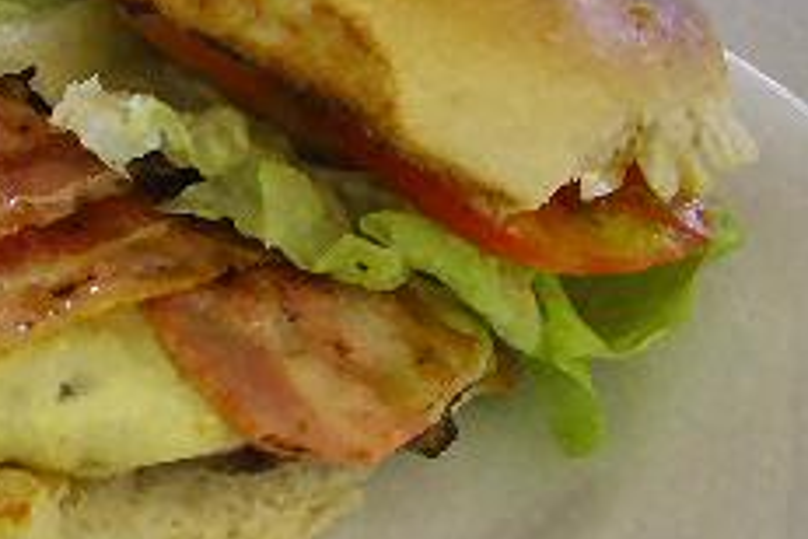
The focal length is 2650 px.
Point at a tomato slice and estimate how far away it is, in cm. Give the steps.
Pixel: (452, 204)
Endpoints: (138, 22), (676, 260)
Size in the image = √((676 - 138)² + (260 - 22)²) = 588 px
Real size ≈ 8.4 cm
Distance from the camera = focal length × real size / size in the image = 2650 × 8.4 / 588 = 37.9 cm
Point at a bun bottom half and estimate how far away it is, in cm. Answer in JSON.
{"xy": [33, 505], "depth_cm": 34.0}
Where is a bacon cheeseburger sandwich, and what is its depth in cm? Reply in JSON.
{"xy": [148, 183], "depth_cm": 38.2}
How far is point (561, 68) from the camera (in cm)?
35.8
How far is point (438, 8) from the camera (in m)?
0.359
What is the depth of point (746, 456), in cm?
36.0
